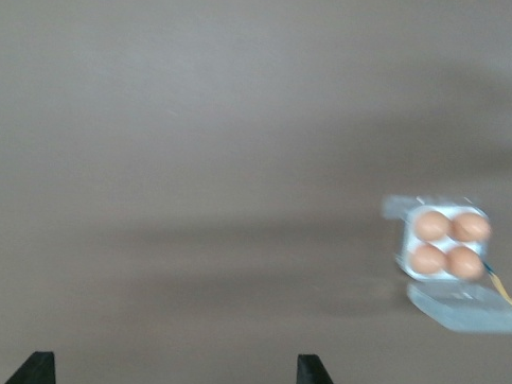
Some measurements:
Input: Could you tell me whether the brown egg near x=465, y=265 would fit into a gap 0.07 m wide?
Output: Yes.
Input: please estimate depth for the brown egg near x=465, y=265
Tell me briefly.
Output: 0.531 m, roughly.
